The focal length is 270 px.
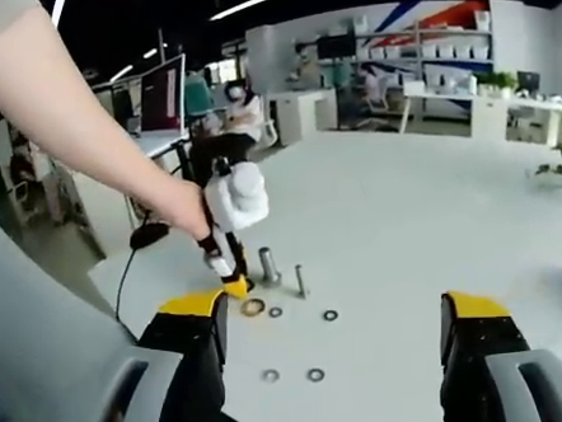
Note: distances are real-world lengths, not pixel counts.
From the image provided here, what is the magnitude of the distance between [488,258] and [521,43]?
5.47 metres

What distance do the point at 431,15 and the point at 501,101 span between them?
323.7cm

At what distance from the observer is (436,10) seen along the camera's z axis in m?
3.50

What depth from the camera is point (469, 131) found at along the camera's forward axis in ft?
11.25

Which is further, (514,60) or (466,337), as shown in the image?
(514,60)

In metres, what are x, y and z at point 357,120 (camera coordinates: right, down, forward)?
(1.254, -1.496, 4.135)

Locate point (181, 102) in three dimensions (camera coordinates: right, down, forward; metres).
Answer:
(-0.303, -0.304, 0.706)

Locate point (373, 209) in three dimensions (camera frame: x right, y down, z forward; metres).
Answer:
(0.202, -0.002, 0.571)

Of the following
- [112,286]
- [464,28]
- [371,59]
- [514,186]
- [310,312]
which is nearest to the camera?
[310,312]

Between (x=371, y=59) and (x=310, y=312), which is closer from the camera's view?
(x=310, y=312)

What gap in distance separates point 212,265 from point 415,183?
0.54 metres

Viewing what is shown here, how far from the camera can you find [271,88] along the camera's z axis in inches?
218.86

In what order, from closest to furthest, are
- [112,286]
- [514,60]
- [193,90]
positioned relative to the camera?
1. [112,286]
2. [193,90]
3. [514,60]

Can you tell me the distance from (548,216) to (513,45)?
17.118 ft

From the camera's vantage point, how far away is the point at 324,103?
12.672 ft

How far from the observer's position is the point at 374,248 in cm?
45.3

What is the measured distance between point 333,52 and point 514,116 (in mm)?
3215

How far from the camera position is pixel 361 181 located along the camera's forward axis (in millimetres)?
712

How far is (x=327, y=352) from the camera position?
29.5cm

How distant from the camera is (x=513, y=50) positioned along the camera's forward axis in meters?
2.82

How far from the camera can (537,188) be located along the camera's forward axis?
0.47 m

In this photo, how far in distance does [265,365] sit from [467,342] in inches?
11.32

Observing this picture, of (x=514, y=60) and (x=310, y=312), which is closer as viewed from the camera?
(x=310, y=312)
